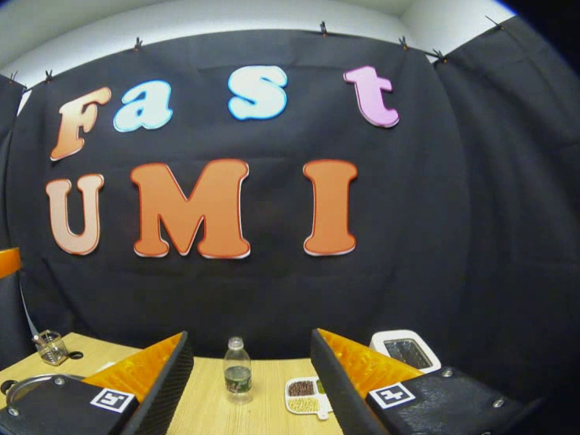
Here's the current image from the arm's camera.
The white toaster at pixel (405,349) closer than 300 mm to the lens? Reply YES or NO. NO
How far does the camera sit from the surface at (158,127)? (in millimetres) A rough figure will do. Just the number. 642
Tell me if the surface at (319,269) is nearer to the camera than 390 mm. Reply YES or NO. NO
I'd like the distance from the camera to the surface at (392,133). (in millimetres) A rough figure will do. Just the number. 700
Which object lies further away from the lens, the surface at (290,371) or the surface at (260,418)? surface at (290,371)
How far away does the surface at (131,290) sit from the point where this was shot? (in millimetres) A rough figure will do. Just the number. 656
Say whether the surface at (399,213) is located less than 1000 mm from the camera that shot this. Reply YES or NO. YES
